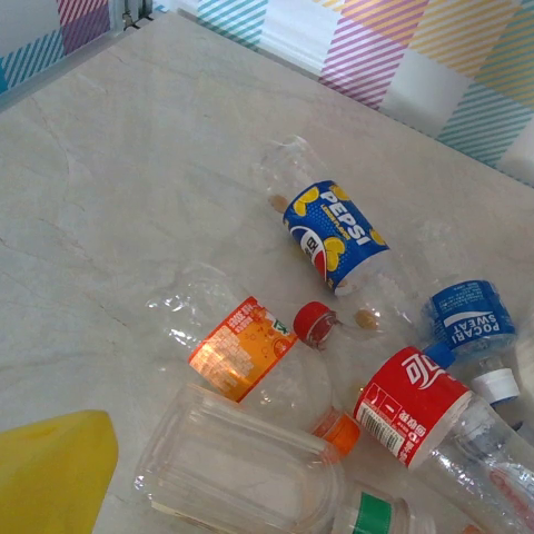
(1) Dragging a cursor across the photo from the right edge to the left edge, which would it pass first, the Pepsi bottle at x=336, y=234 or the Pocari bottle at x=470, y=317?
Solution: The Pocari bottle.
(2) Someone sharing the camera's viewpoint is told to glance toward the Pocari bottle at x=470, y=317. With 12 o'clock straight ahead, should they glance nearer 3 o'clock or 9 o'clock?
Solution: 3 o'clock.
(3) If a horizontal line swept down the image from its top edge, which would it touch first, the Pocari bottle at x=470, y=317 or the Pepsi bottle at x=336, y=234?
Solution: The Pepsi bottle.
